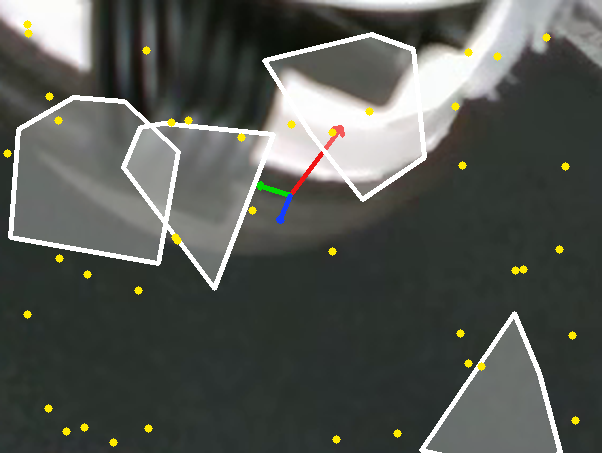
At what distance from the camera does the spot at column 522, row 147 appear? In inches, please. 10.0 inches
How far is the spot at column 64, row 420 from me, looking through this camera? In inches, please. 9.4 inches
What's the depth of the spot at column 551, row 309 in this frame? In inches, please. 9.8 inches
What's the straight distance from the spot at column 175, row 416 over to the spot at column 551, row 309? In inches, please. 2.9 inches
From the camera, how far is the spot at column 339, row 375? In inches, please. 9.6 inches
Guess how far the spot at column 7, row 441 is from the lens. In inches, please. 9.4 inches
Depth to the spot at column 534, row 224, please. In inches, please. 9.9 inches
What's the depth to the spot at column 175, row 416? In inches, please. 9.5 inches
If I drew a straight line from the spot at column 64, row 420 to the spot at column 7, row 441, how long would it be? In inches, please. 0.4 inches
